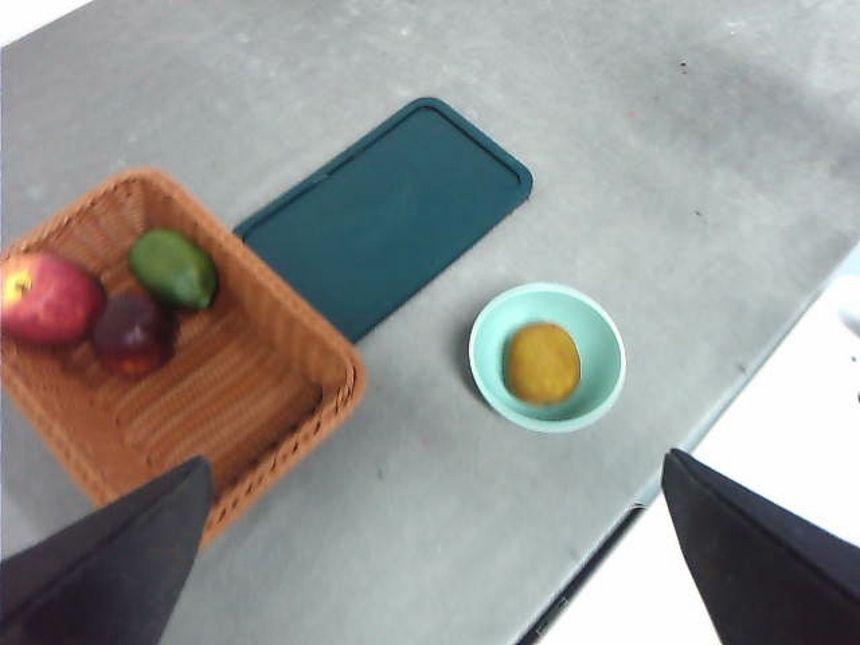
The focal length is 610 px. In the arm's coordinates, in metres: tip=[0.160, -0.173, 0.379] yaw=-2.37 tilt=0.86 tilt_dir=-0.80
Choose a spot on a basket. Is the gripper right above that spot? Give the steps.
Basket: pixel (270, 405)
Spot straight below the gripper: (445, 608)
Error right in the image ≈ -0.140 m
Error up in the image ≈ 0.149 m
Image right, in the arm's axes = (cos(yaw), sin(yaw)) = (cos(-2.37), sin(-2.37)) = (-0.717, -0.697)
Image up, in the arm's axes = (-sin(yaw), cos(yaw)) = (0.697, -0.717)
Move = error right × image right + error up × image up = -0.140 × (-0.717, -0.697) + 0.149 × (0.697, -0.717) = (0.204, -0.009) m
Target = tip + move = (0.160, -0.173) + (0.204, -0.009) = (0.364, -0.182) m
Length of the move = √(0.204² + (-0.009)²) = 0.204 m
Lined up (within 0.02 m)? 0.204 ≥ 0.02, so no
